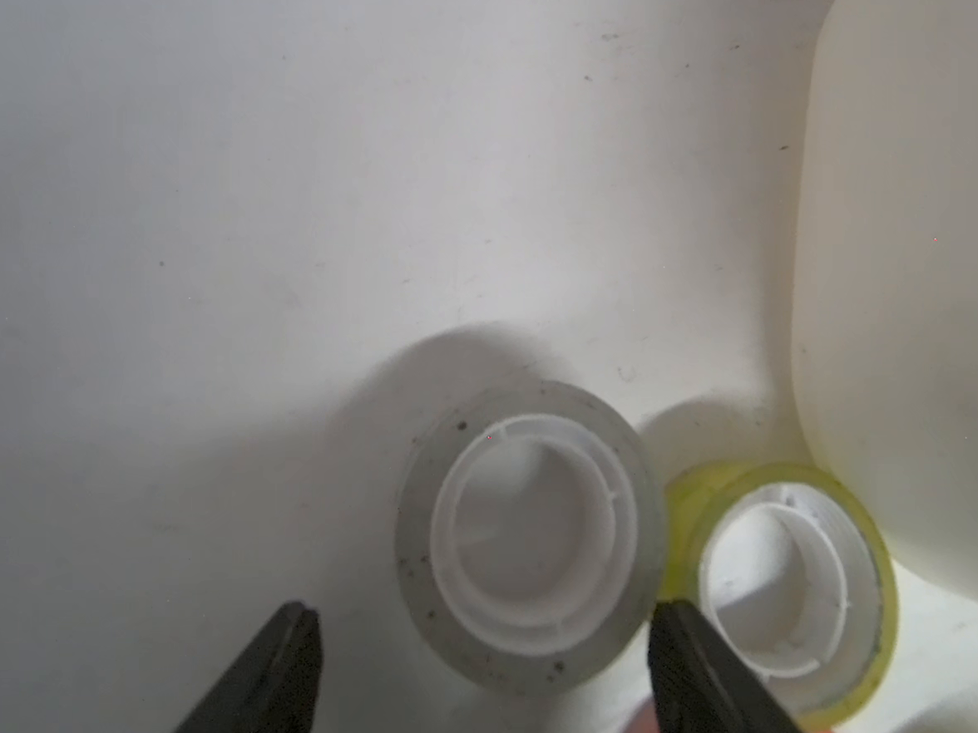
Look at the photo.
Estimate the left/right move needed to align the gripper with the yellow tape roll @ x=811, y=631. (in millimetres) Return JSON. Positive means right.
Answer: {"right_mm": 62}
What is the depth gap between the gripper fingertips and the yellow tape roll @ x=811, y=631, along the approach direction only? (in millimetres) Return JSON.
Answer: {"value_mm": 7}
